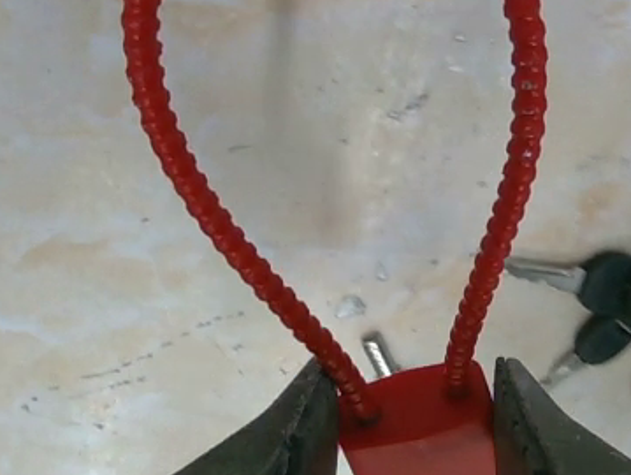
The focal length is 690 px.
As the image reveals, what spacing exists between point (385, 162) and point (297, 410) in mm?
96

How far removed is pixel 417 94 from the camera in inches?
7.19

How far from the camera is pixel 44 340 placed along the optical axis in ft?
0.648

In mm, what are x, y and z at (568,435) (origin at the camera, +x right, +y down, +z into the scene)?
(36, 28, 93)

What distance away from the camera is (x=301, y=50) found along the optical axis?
0.564 feet

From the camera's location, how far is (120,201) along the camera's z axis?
18.2 cm

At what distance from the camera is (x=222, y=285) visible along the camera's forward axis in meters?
0.200

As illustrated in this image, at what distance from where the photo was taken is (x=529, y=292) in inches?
8.78

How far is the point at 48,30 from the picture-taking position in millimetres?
161

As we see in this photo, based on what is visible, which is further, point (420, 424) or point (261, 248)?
point (261, 248)

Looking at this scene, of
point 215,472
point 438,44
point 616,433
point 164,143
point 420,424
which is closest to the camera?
point 215,472

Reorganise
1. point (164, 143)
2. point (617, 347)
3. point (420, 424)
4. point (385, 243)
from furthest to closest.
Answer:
point (617, 347)
point (385, 243)
point (420, 424)
point (164, 143)

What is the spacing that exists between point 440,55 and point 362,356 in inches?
3.84

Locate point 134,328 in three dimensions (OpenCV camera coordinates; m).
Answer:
(-0.050, 0.026, 0.201)

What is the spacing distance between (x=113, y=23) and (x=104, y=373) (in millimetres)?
98

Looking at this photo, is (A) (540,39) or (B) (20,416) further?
(B) (20,416)

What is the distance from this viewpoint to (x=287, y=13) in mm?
167

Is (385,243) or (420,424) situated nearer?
(420,424)

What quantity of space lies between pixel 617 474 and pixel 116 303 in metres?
0.149

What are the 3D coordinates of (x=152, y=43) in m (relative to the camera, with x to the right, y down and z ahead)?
(-0.023, -0.028, 0.105)

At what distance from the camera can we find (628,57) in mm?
188

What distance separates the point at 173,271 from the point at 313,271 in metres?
0.039

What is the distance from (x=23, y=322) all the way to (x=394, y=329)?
0.348 ft
